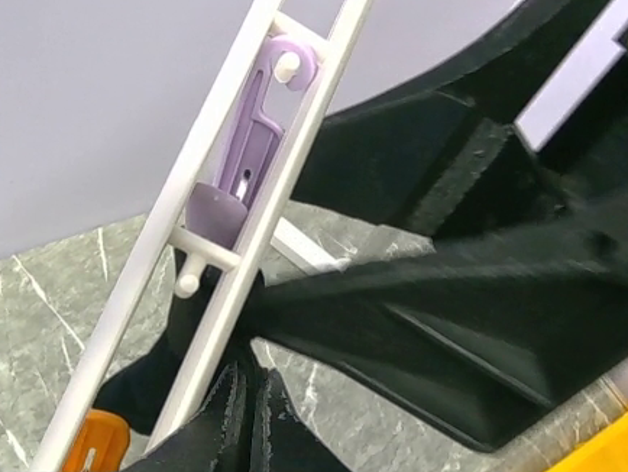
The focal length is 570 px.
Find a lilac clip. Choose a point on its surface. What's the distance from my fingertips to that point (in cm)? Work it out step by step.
Where the fingertips would meet: pixel (257, 379), depth: about 14.9 cm
Lilac clip: pixel (216, 210), depth: about 12.3 cm
Ahead = object depth - fingertip depth = 12.3 - 14.9 = -2.6 cm
Right of the fingertips: about -0.8 cm
Down from the fingertips: about -4.0 cm
Total distance = sqrt(ahead^2 + right^2 + down^2) = sqrt((-2.6)^2 + (-0.8)^2 + (-4.0)^2) = 4.8 cm
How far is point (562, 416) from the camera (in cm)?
69.3
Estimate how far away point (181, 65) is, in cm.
50.0
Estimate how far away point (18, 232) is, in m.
0.554
